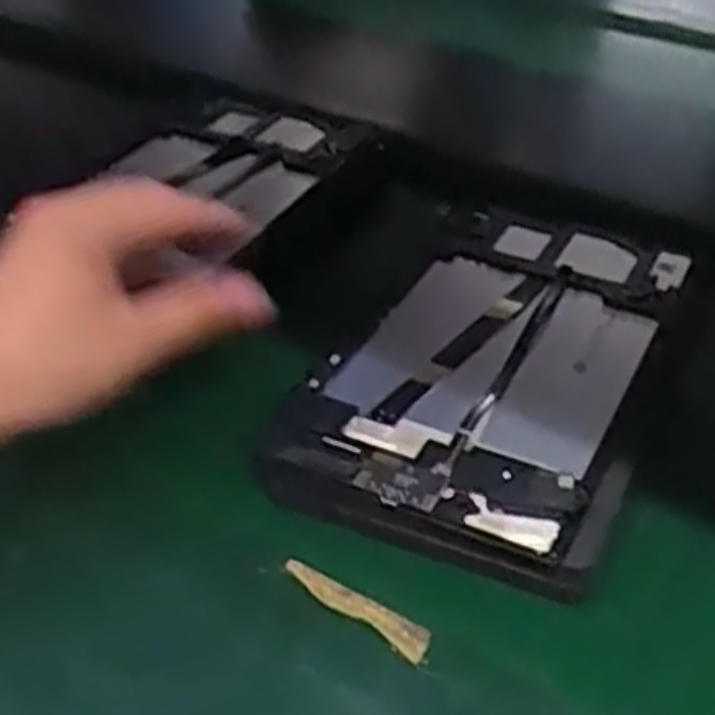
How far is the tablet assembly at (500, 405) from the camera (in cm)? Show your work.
Edge pixels: (531, 218), (415, 551)
Actual size ≈ 17.8 cm
Size in pixels = √((531 − 415)² + (551 − 218)²) = 353 px
Focal length ≈ 990 px
Depth = focal length × actual size ÷ size in pixels = 990 × 17.8 ÷ 353 = 49.9 cm
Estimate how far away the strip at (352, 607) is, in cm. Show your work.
Edge pixels: (287, 559), (427, 651)
Actual size ≈ 6.7 cm
Size in pixels = √((427 − 287)² + (651 − 559)²) = 168 px
Depth = focal length × actual size ÷ size in pixels = 990 × 6.7 ÷ 168 = 39.5 cm
